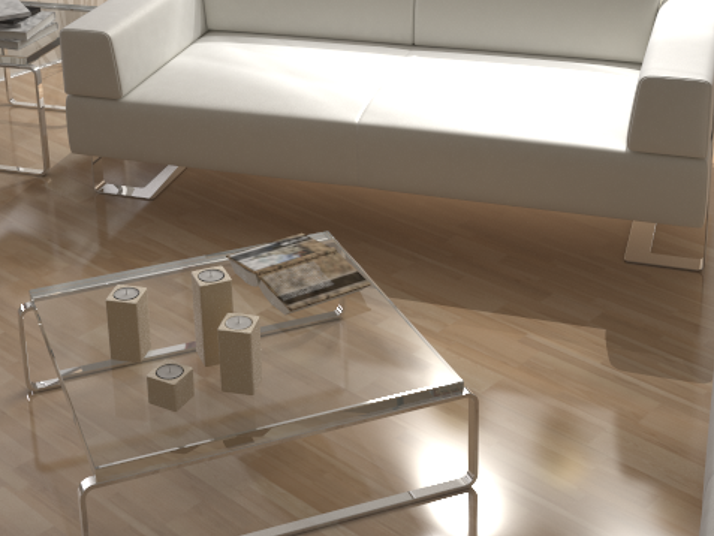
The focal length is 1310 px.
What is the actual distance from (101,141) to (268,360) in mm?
1291

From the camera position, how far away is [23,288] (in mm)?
3493

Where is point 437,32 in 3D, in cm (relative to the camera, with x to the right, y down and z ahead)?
(25, -71, 394)

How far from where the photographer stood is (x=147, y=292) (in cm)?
295

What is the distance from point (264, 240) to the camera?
3.72 metres

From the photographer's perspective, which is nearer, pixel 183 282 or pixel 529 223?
pixel 183 282

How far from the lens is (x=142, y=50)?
3.76 m

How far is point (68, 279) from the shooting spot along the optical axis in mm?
3533

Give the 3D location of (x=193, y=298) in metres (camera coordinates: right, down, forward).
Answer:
(-0.33, 0.06, 2.67)

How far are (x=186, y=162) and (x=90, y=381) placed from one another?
1.17 metres

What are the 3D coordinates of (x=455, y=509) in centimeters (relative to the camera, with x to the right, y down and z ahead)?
(19, 46, 271)

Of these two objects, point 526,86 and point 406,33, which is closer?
point 526,86

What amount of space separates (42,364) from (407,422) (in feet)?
2.90

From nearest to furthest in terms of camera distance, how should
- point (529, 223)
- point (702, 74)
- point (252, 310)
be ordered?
point (252, 310) < point (702, 74) < point (529, 223)

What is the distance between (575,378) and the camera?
123 inches

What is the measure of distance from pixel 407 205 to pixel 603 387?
101cm

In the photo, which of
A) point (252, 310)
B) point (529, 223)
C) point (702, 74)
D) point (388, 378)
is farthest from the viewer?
point (529, 223)

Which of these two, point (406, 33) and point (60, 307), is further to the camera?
point (406, 33)

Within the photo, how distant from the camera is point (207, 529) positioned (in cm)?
266

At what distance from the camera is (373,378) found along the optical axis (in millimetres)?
2658

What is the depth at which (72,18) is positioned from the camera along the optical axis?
4288 millimetres

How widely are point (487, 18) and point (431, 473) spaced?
1582 mm

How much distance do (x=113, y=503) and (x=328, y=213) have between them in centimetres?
137
